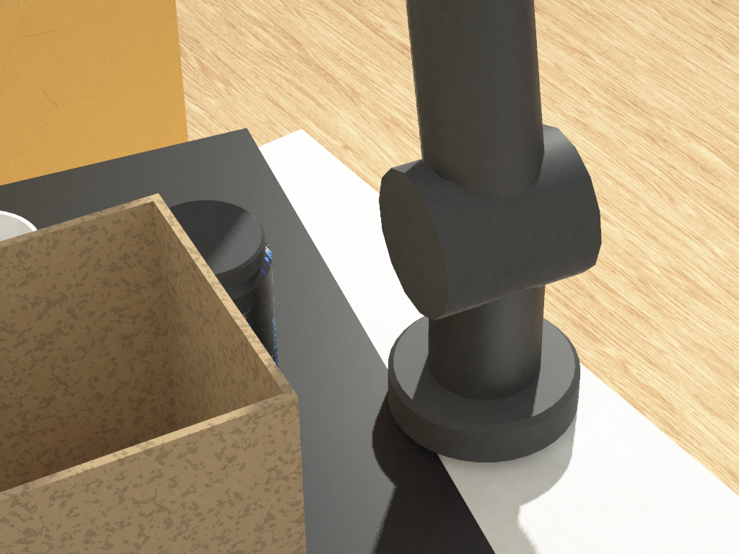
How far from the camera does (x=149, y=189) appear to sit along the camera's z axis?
1539mm

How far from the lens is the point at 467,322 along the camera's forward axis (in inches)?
49.51

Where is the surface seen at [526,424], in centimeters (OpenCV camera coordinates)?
(10.4, 9.8, 128.4)

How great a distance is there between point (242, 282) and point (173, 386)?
86 mm

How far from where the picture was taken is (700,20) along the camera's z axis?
3239mm

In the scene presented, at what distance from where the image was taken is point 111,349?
4.012 feet

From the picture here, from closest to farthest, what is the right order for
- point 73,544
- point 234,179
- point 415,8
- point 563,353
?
point 73,544, point 415,8, point 563,353, point 234,179

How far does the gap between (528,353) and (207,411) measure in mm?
225

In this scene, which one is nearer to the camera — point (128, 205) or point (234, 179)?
point (128, 205)

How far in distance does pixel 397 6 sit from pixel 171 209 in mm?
2057

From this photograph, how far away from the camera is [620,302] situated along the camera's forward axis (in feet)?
8.837

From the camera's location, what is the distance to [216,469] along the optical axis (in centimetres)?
104.0

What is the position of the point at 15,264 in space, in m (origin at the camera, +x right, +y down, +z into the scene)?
(-0.209, -0.007, 1.148)

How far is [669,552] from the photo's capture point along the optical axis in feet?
4.068

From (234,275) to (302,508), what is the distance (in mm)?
199

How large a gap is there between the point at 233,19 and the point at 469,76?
84.39 inches

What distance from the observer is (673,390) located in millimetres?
2557

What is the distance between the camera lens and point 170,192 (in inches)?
60.42

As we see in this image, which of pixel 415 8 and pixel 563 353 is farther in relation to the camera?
pixel 563 353

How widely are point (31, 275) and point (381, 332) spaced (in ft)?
1.072

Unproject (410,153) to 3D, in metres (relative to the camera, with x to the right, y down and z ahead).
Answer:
(0.063, -0.189, 2.966)

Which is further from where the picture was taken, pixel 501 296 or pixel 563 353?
pixel 563 353

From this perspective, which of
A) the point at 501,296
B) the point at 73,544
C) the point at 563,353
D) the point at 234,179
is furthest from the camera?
the point at 234,179
